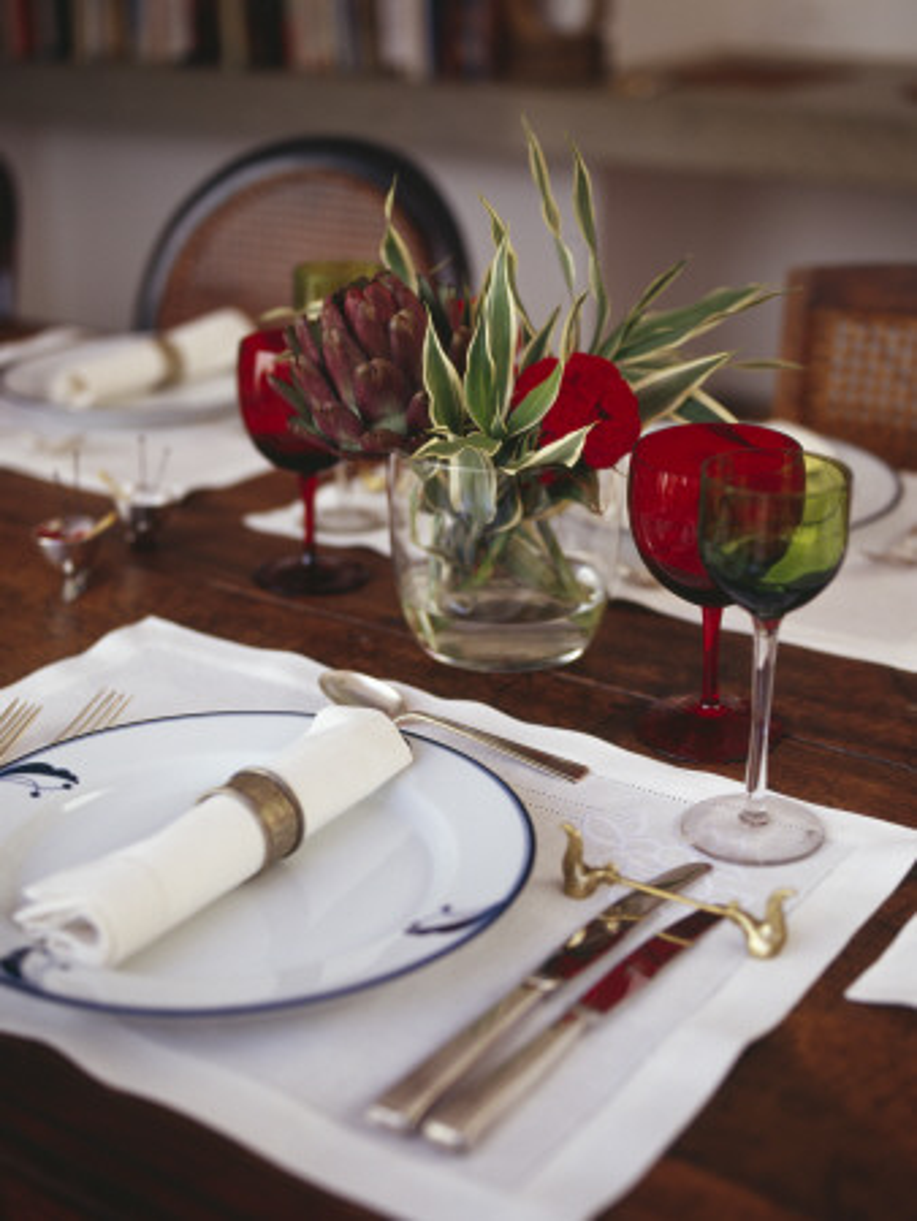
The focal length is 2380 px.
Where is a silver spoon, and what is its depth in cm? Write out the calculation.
Location: (400, 712)
Edges: (321, 676), (587, 774)
Apparent size = √((587 - 321)² + (774 - 676)²) = 283 px
Real size ≈ 14.7 cm
Depth = focal length · real size / apparent size = 2380 · 14.7 / 283 = 123.6 cm
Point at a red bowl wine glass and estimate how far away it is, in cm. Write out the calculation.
Location: (690, 579)
Edges: (679, 424), (701, 761)
Apparent size = √((701 - 679)² + (761 - 424)²) = 338 px
Real size ≈ 16.6 cm
Depth = focal length · real size / apparent size = 2380 · 16.6 / 338 = 116.9 cm
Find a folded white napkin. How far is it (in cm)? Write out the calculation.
Location: (207, 845)
Edges: (42, 942), (397, 731)
Apparent size = √((397 - 42)² + (942 - 731)²) = 413 px
Real size ≈ 17.4 cm
Depth = focal length · real size / apparent size = 2380 · 17.4 / 413 = 100.3 cm
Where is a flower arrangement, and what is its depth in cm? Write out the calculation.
Location: (503, 394)
Edges: (329, 449), (769, 297)
Apparent size = √((769 - 329)² + (449 - 297)²) = 466 px
Real size ≈ 23.8 cm
Depth = focal length · real size / apparent size = 2380 · 23.8 / 466 = 121.6 cm
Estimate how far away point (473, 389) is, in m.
1.202
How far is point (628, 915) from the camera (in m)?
1.024
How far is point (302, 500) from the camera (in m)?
1.526
